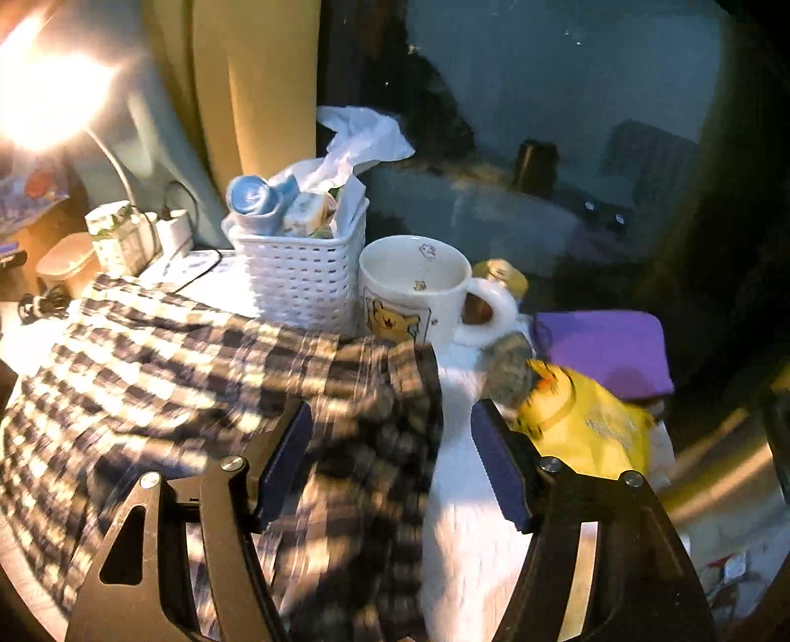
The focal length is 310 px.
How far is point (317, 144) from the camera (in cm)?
25.9
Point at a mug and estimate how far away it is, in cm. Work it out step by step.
Location: (413, 268)
Endpoints: (360, 287), (510, 294)
Span in the image = √((510 − 360)² + (294 − 287)²) = 150 px
True span ≈ 12.6 cm
Depth = focal length × true span ÷ span in the image = 310 × 12.6 ÷ 150 = 26.0 cm
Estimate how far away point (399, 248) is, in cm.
28.3
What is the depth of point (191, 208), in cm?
28.7
